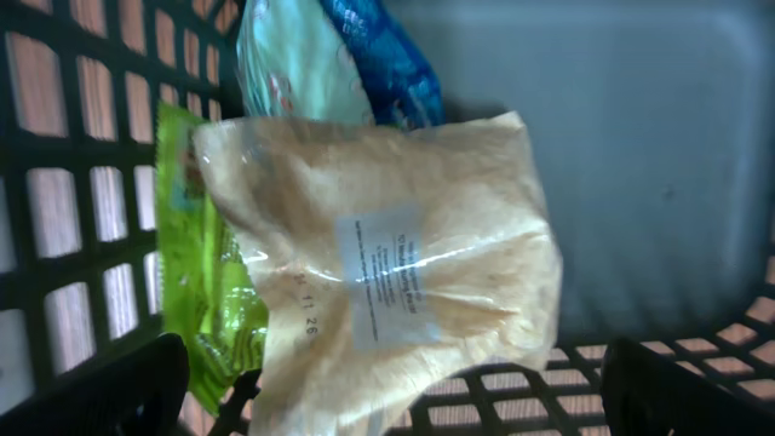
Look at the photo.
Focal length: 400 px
Which one, the crinkled tan packet @ <385, 218> or the basket @ <147, 47>, is farther from the gripper's fingertips?
A. the crinkled tan packet
B. the basket
B.
Based on the photo, which is closer to the gripper's fingertips: the green packet @ <216, 314> or the blue packet @ <402, 89>?
A. the blue packet
B. the green packet
B.
